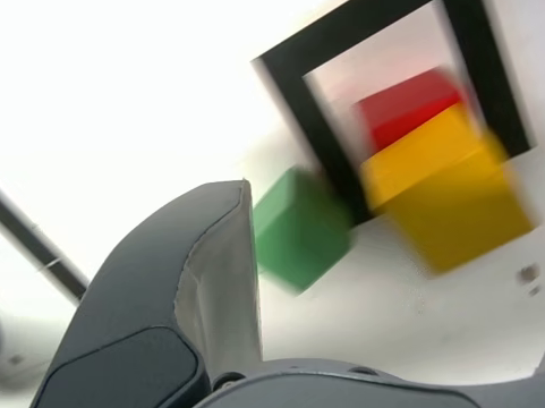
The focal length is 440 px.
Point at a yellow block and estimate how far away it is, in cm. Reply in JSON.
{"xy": [442, 180], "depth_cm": 14.6}
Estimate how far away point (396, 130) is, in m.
0.178
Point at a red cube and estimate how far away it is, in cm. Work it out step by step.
Pixel: (399, 109)
Opposite edges: (366, 128), (448, 79)
Span in the image = √((448 - 366)² + (128 - 79)²) = 96 px
Physical span ≈ 4.0 cm
Depth = focal length × physical span / span in the image = 440 × 4.0 / 96 = 18.3 cm
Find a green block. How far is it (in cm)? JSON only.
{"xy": [300, 226], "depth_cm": 20.6}
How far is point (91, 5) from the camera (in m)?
0.202
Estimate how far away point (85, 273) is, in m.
0.290
